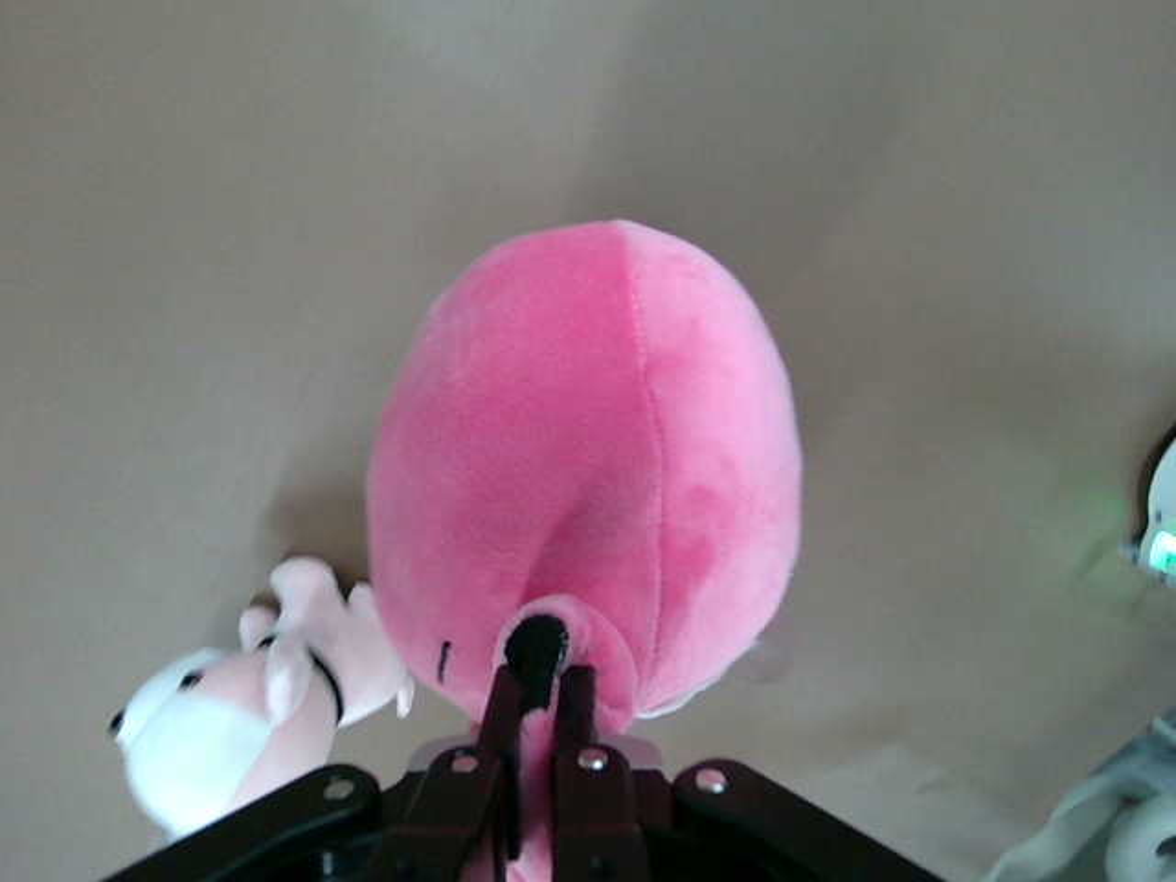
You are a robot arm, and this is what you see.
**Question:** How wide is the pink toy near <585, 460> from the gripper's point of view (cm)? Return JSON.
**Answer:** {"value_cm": 12}

